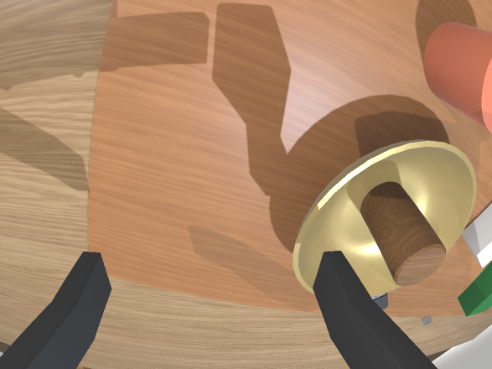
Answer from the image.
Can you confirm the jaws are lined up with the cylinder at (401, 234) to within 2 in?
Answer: No
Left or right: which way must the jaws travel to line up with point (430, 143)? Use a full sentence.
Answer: Point (430, 143) is positioned to the gripper's right.
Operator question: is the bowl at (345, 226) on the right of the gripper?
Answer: Yes
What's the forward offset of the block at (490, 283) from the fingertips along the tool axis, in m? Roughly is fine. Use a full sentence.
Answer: Projected onto the approach axis, the distance from the fingertips to the block at (490, 283) comes to 0.04 m.
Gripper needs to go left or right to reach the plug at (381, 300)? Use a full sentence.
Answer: From the hand's current position, the plug at (381, 300) is to the right.
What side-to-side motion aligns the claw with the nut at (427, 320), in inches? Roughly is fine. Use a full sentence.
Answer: The left-right offset of the nut at (427, 320) with respect to the end effector is 11 in right.
